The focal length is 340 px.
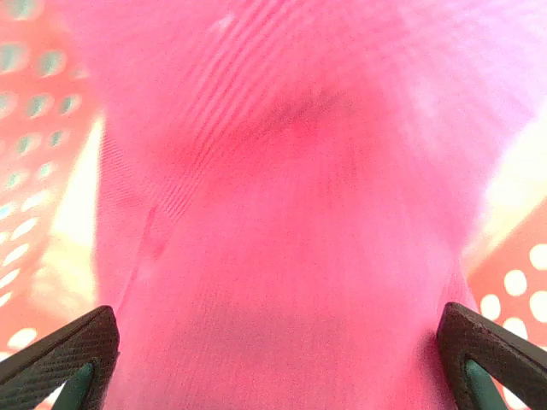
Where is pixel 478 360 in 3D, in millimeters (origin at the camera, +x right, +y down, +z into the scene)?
(48, 35, 77)

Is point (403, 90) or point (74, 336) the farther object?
point (403, 90)

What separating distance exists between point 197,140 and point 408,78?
0.289ft

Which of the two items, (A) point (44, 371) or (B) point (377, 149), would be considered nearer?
(A) point (44, 371)

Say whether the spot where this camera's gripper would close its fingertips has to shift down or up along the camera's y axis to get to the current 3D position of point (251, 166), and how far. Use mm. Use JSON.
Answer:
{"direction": "up", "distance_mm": 51}

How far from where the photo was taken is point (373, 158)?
13.5cm

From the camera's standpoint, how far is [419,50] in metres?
0.12

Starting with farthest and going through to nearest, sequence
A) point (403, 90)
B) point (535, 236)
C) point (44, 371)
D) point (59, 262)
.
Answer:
point (59, 262), point (535, 236), point (403, 90), point (44, 371)

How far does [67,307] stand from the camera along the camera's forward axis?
7.27 inches

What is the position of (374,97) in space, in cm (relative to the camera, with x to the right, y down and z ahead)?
(4.0, -4.3, 13.1)

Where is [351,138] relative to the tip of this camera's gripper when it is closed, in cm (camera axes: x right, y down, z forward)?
(3.0, -6.1, 3.9)

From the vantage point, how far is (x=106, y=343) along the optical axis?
3.53 inches

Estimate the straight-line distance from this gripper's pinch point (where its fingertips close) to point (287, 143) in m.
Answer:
0.07

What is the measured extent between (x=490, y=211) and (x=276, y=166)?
0.340 feet

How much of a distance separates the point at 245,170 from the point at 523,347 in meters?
0.11

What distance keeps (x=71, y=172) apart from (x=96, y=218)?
0.02 m

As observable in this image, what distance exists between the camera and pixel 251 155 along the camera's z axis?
0.14 meters

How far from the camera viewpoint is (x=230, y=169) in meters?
0.14

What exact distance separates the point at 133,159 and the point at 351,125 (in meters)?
0.10

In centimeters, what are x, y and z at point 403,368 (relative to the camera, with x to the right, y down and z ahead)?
(3.7, 4.5, 9.4)

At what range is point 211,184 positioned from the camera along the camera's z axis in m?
0.14

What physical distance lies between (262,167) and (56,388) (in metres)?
0.10

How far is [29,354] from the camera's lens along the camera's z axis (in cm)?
6.7

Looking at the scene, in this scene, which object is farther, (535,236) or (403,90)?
(535,236)

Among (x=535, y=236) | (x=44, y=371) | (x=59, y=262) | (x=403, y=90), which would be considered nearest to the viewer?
(x=44, y=371)

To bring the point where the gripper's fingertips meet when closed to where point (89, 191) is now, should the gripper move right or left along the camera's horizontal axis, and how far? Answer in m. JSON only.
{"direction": "left", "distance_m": 0.089}

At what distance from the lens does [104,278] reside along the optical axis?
163 millimetres
